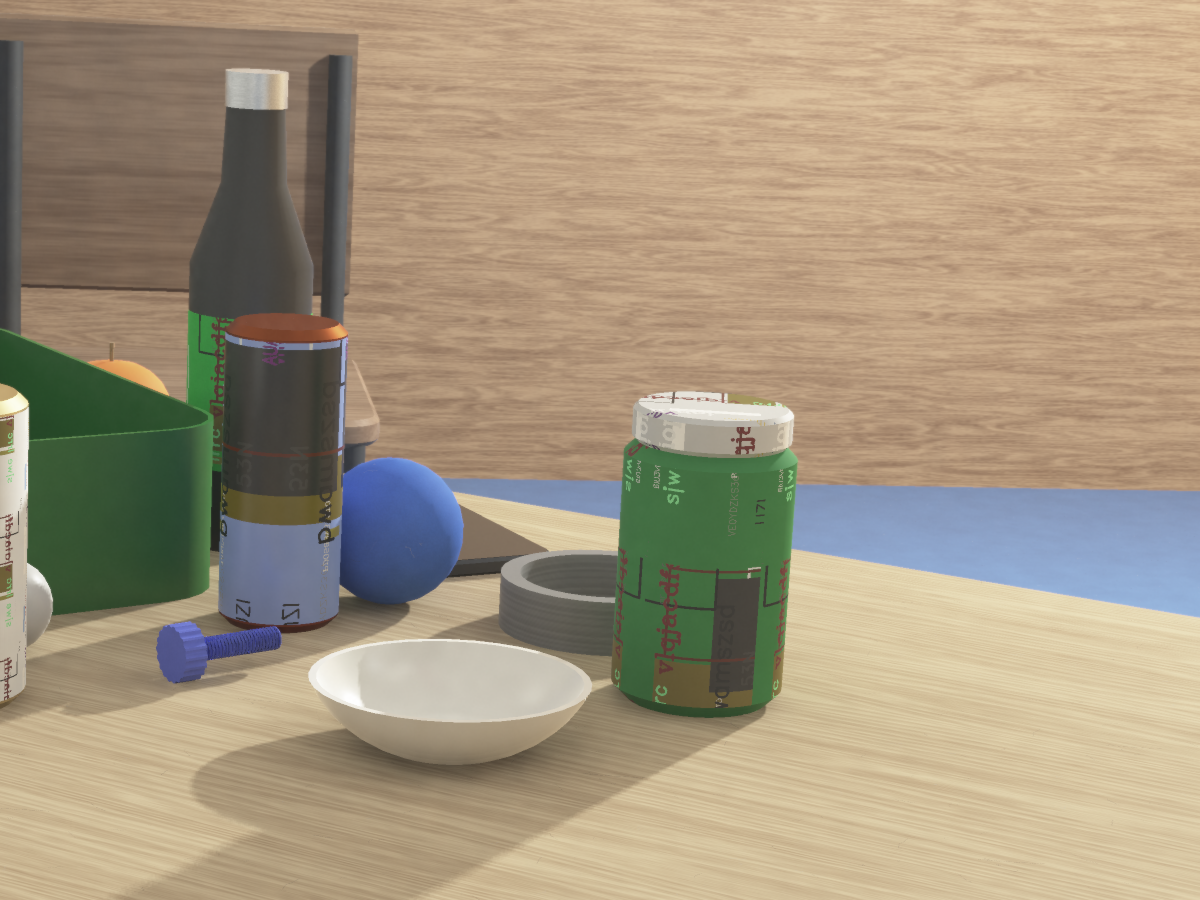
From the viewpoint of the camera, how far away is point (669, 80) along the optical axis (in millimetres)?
4579

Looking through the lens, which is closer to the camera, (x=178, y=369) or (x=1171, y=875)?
(x=1171, y=875)

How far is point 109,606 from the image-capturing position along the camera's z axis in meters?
1.172

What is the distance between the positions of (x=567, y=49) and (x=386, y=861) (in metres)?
3.744

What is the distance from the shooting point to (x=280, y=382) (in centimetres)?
112.2

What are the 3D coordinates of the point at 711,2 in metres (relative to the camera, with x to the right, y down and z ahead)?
(0.193, -0.775, 4.562)

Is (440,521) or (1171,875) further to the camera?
(440,521)

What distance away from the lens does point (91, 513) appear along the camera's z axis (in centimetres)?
115.8

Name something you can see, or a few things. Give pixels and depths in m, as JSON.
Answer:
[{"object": "ball", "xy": [397, 531], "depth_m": 1.170}, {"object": "can", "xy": [282, 471], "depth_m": 1.130}]

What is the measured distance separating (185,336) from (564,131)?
744 millimetres

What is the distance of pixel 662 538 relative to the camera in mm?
1047

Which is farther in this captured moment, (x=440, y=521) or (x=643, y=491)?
(x=440, y=521)

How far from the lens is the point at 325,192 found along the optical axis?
3.134 metres

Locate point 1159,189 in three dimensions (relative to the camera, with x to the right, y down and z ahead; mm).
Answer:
(1012, -471, 4767)

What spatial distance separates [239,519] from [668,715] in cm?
21.3

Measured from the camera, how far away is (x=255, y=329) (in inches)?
44.23

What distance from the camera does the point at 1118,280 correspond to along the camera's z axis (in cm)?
479.1

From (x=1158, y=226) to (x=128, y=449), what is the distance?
12.602ft
